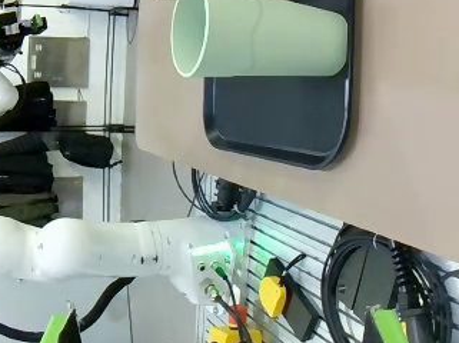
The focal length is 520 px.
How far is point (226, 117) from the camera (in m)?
0.736
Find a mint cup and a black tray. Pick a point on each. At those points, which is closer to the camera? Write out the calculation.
Mint cup: pixel (230, 33), depth ~ 42.0 cm
Black tray: pixel (290, 120), depth ~ 58.9 cm
Comparison: 42.0 < 58.9
Closer: mint cup
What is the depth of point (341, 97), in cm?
50.3
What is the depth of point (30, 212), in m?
3.919
